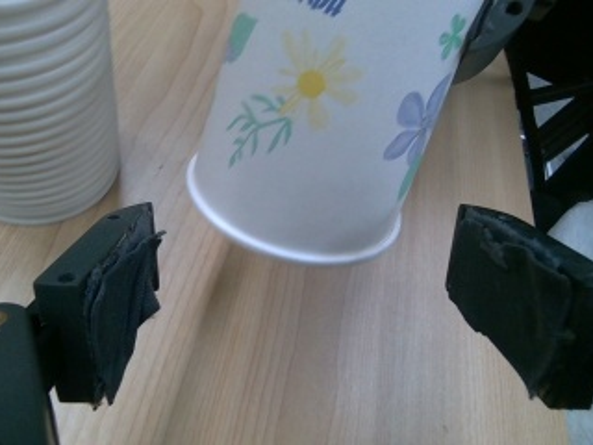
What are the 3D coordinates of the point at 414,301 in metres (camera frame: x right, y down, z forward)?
(0.058, 0.039, 0.206)

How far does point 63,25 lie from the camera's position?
10.5 centimetres

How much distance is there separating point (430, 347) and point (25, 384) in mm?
184

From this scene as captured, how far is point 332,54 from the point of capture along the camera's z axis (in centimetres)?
8.2

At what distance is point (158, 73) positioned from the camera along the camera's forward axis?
0.751 feet

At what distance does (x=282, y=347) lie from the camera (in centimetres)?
17.3

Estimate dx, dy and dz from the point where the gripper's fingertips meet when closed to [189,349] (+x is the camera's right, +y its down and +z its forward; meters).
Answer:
(-0.044, 0.050, 0.049)

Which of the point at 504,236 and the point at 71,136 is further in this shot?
the point at 71,136

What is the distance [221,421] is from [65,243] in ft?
0.323

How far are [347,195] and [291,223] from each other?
0.016m

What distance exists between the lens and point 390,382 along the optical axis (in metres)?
0.181

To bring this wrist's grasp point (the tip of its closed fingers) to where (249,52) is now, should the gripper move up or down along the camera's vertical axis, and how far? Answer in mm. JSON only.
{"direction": "up", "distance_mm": 40}

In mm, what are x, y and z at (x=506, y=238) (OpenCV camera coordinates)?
(44, 3, 88)

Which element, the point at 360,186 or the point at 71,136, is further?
the point at 71,136

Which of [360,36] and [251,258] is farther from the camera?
[251,258]

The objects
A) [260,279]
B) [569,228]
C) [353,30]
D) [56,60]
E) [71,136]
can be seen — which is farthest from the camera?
[569,228]

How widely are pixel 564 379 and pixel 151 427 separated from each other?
131 millimetres

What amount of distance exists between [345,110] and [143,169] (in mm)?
138

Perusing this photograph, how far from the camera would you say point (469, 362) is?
199mm

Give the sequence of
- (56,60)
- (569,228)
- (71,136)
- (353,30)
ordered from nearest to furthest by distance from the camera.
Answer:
(353,30) < (56,60) < (71,136) < (569,228)

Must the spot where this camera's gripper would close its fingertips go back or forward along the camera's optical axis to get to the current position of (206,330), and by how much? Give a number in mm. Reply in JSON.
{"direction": "forward", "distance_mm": 55}

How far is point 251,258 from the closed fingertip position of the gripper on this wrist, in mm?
82

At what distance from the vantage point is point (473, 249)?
9.5 cm

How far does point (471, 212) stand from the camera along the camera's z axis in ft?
0.318

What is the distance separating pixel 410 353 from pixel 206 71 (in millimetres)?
193

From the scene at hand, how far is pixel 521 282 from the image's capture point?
0.082 metres

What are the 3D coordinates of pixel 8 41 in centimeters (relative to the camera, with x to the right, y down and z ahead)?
(-7.4, -4.6, 9.7)
